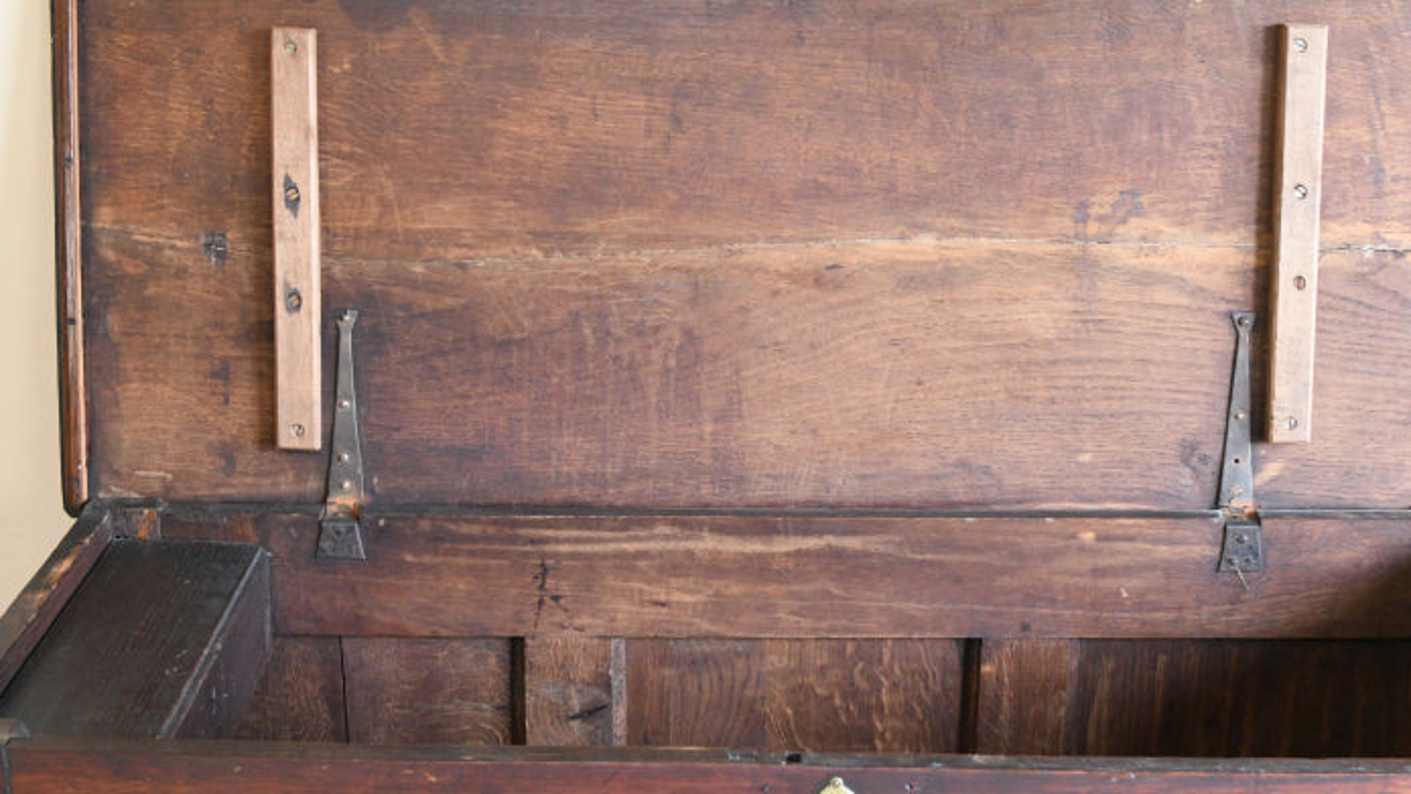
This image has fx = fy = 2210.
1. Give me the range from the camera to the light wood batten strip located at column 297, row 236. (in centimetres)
Around 182.2 cm.
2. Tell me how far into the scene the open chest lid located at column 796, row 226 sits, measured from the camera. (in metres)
Around 1.850 m.
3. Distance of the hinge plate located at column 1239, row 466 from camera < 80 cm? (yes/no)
No.
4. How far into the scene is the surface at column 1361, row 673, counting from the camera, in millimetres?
Around 1923 mm.
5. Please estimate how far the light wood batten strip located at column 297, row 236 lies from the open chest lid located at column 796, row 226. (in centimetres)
Around 41.3 cm.
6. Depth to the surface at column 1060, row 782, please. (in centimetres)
Around 147.9 cm.
